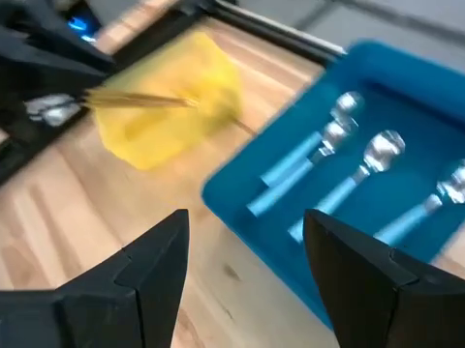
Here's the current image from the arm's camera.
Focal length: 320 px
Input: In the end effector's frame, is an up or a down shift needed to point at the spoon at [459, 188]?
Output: Down.
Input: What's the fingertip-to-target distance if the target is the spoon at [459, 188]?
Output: 27 centimeters.
